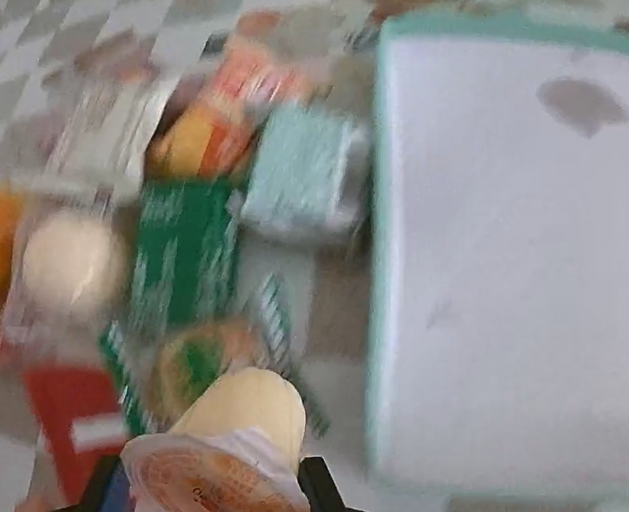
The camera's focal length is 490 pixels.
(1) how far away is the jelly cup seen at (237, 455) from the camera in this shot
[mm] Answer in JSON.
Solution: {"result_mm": 86}
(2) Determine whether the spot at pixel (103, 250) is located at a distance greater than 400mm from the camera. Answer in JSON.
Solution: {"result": false}
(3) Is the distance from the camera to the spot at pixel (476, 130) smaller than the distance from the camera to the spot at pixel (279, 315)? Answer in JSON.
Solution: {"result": false}
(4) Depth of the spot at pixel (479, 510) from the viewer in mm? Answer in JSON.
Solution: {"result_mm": 165}
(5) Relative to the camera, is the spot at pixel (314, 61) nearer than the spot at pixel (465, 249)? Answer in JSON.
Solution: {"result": false}
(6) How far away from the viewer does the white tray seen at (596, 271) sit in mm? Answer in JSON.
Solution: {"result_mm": 197}
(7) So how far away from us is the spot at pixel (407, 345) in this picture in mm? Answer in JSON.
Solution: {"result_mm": 199}
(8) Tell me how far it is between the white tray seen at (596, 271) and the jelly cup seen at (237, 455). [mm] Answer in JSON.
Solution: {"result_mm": 184}
